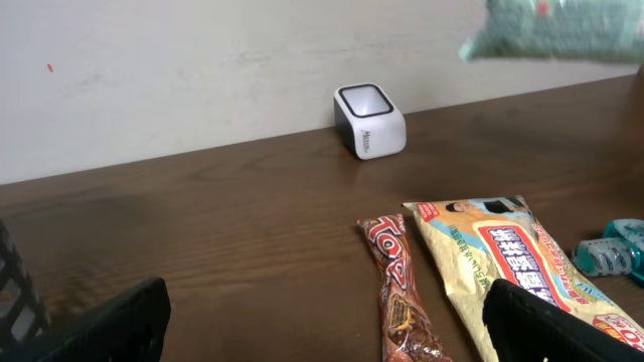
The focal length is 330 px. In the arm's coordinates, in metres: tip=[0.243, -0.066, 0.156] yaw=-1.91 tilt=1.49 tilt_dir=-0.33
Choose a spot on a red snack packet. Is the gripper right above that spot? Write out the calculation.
Red snack packet: pixel (413, 343)
Spot straight below the gripper: below the image
Error right in the image ≈ 0.057 m
Error up in the image ≈ 0.077 m
Image right, in the arm's axes = (cos(yaw), sin(yaw)) = (cos(-1.91), sin(-1.91)) = (-0.333, -0.943)
Image up, in the arm's axes = (-sin(yaw), cos(yaw)) = (0.943, -0.333)
Move = error right * image right + error up * image up = 0.057 * (-0.333, -0.943) + 0.077 * (0.943, -0.333) = (0.054, -0.079) m
Target = tip + move = (0.243, -0.066) + (0.054, -0.079) = (0.297, -0.145) m
Length of the move = sqrt(0.054^2 + (-0.079)^2) = 0.096 m
Lined up (within 0.02 m)? 0.096 >= 0.02, so no
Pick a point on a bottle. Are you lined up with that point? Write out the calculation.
Bottle: pixel (609, 255)
Spot straight below the gripper: below the image
Error right in the image ≈ 0.244 m
Error up in the image ≈ 0.149 m
Image right, in the arm's axes = (cos(yaw), sin(yaw)) = (cos(-1.91), sin(-1.91)) = (-0.333, -0.943)
Image up, in the arm's axes = (-sin(yaw), cos(yaw)) = (0.943, -0.333)
Move = error right * image right + error up * image up = 0.244 * (-0.333, -0.943) + 0.149 * (0.943, -0.333) = (0.059, -0.280) m
Target = tip + move = (0.243, -0.066) + (0.059, -0.280) = (0.302, -0.346) m
Length of the move = sqrt(0.059^2 + (-0.280)^2) = 0.286 m
Lined up (within 0.02 m)? 0.286 >= 0.02, so no
